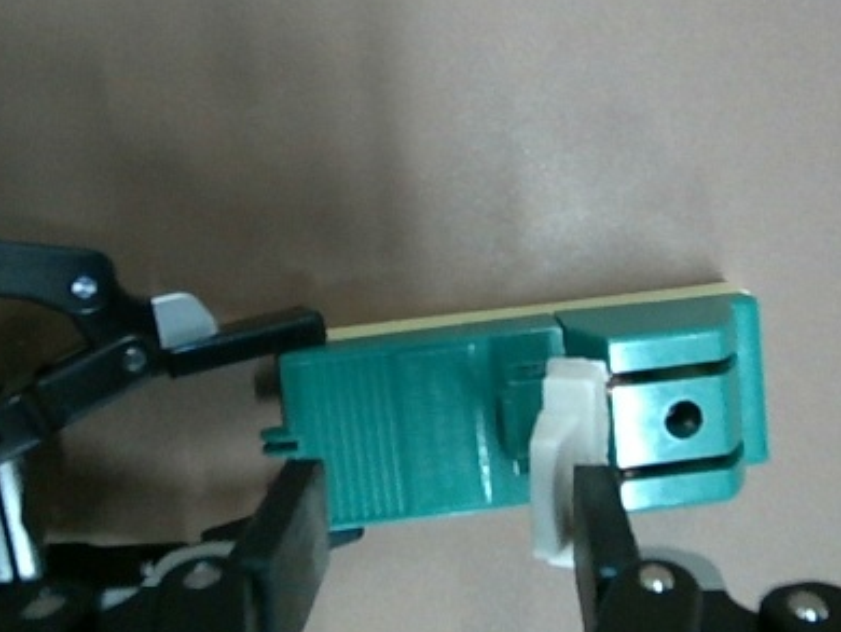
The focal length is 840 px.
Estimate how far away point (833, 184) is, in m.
0.235
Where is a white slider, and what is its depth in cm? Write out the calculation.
Position in the image: (563, 460)
Endpoints: (554, 567), (580, 359)
Apparent size = √((580 - 554)² + (567 - 359)²) = 210 px
Real size ≈ 4.4 cm
Depth = focal length × real size / apparent size = 840 × 4.4 / 210 = 17.6 cm
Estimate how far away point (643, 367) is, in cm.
18.5
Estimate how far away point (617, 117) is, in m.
0.227
